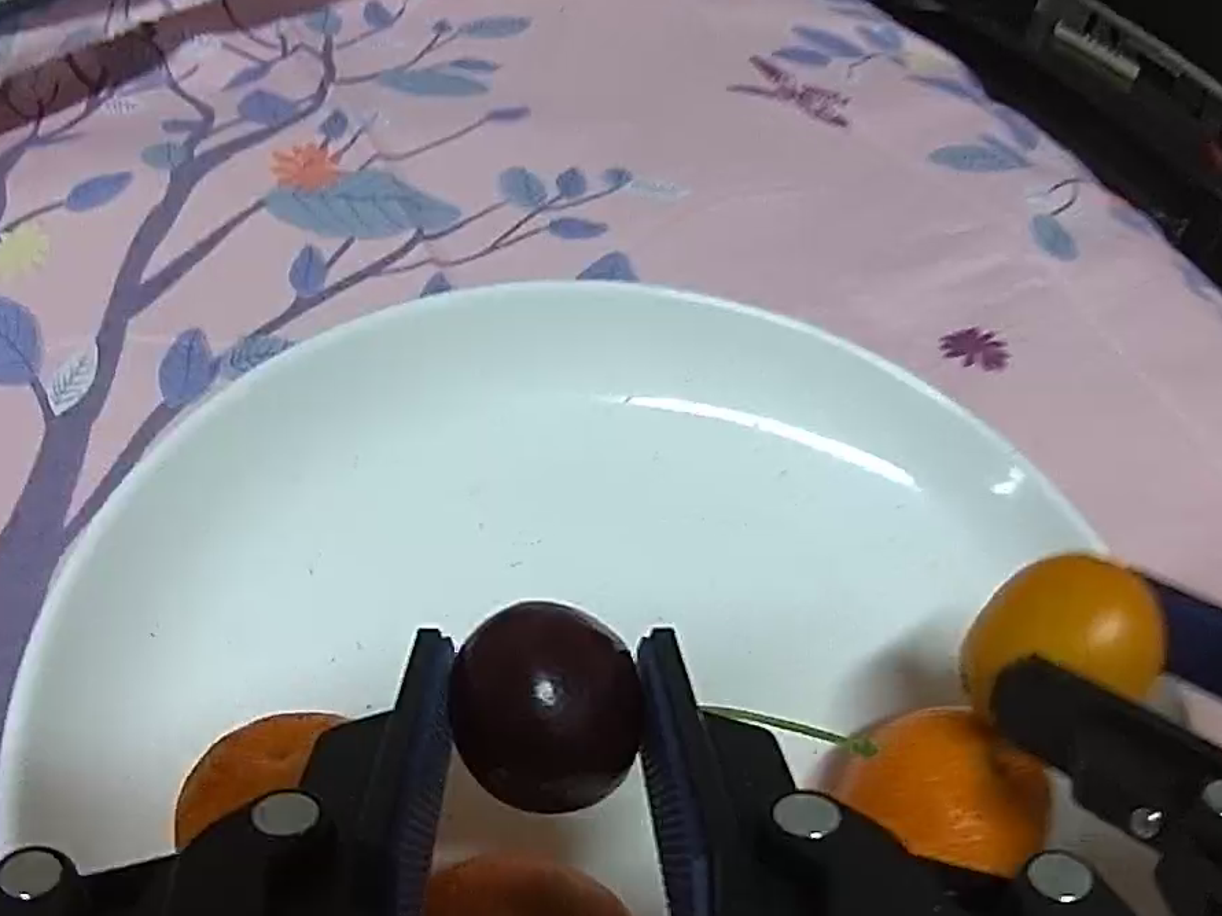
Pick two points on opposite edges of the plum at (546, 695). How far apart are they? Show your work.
Actual size ≈ 3.0 cm
Opposite edges: (546, 600), (546, 815)
Size in pixels = 815 − 600 = 215 px
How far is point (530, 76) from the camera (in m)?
0.37
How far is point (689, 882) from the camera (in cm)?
7.6
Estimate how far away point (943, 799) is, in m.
0.13
